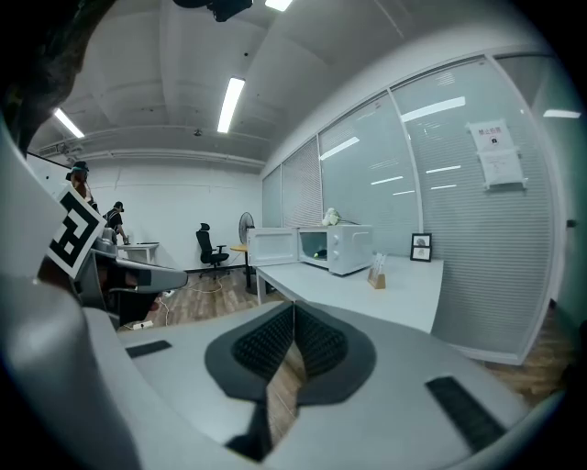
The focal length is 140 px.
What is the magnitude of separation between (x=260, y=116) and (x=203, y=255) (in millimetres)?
3265

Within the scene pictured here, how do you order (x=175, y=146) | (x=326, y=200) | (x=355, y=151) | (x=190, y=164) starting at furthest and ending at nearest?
(x=190, y=164) > (x=175, y=146) > (x=326, y=200) > (x=355, y=151)

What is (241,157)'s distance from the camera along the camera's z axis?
2978 mm

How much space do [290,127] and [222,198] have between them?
2.255 meters

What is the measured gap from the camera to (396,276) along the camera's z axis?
56.2cm

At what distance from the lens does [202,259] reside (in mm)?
2602

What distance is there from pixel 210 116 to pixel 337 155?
2.790 meters

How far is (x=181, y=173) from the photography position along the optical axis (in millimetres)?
2663

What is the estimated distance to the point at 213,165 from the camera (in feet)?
9.995

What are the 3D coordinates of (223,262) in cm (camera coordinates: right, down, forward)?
(-171.3, 70.6, 311.6)

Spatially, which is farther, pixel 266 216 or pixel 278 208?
pixel 266 216

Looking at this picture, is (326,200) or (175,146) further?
(175,146)

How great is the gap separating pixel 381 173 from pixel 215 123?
3.271 meters

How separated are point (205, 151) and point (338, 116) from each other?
2.995m

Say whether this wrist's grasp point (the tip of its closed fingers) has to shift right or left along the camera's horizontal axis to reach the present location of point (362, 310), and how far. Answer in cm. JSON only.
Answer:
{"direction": "right", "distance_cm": 20.2}

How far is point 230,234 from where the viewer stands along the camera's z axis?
322.9 centimetres

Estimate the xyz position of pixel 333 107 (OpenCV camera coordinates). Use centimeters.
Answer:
(52.7, -167.1, 143.8)

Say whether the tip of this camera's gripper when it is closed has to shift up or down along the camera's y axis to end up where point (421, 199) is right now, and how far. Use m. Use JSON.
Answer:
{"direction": "up", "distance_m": 0.309}

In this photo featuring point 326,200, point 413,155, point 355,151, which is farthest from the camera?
point 326,200

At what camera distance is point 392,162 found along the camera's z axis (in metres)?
0.988

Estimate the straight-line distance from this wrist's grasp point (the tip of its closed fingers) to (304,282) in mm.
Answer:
528

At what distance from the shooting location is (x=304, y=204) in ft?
6.738

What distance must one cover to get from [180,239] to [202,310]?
6.906 feet

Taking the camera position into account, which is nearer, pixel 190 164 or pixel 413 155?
pixel 413 155

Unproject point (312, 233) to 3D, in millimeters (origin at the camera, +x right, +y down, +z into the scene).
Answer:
(144, 5, 1077)

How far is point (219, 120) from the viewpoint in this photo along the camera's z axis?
1755 millimetres

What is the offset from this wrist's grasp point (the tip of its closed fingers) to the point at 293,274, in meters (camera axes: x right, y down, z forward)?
(0.002, 0.171, 0.614)
